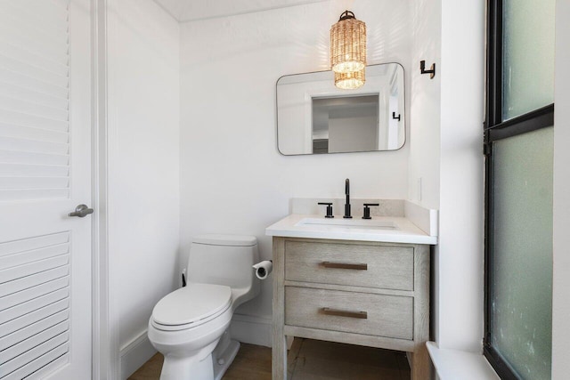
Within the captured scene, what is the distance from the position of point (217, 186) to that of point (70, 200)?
2.81ft

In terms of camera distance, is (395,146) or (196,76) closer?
(395,146)

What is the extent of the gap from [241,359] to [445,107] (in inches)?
69.9

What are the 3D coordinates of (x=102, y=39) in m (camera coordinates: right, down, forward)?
(-0.96, -0.80, 1.44)

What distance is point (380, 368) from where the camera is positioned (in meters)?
1.56

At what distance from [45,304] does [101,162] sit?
71cm

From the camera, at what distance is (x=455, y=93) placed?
1049mm

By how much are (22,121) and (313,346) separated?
1.93 metres

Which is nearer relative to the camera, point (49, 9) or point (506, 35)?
point (506, 35)

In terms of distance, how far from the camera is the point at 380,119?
5.60 ft

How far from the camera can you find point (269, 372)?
5.20ft

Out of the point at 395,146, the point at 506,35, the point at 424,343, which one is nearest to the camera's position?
the point at 506,35

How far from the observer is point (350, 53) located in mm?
1452

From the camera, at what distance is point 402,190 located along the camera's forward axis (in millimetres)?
1701

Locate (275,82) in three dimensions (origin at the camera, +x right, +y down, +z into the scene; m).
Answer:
(-0.06, -0.74, 1.87)

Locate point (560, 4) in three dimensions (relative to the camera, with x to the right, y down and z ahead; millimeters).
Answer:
(517, -347, 509)

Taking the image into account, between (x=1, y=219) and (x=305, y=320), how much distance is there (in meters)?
1.32

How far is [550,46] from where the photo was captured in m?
0.68

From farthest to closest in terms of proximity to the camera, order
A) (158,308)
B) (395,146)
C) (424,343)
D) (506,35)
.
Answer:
1. (395,146)
2. (158,308)
3. (424,343)
4. (506,35)

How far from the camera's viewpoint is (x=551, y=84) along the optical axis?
2.22 ft

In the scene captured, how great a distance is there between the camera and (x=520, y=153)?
822mm

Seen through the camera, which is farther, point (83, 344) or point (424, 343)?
point (83, 344)

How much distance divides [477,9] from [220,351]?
83.5 inches
